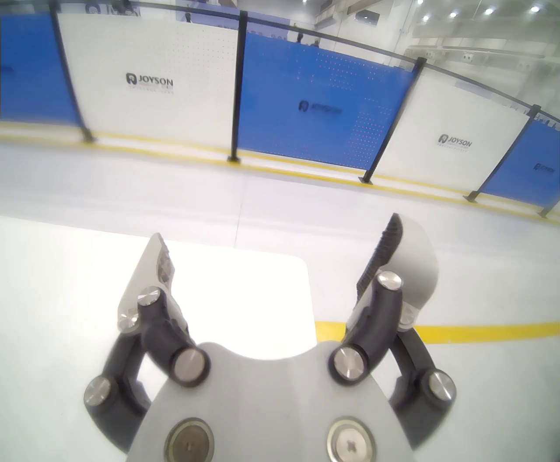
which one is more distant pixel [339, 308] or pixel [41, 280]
Pixel [339, 308]
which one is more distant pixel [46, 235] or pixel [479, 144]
Pixel [479, 144]
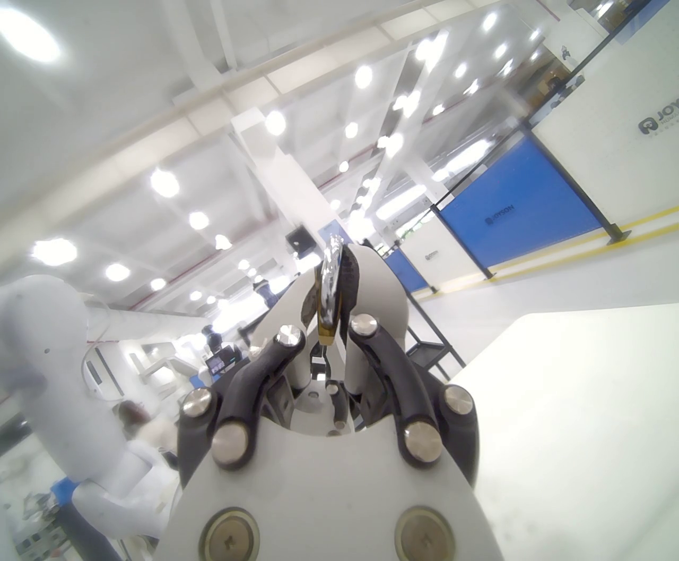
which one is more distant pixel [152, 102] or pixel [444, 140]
Pixel [444, 140]
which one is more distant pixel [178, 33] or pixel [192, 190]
Pixel [192, 190]
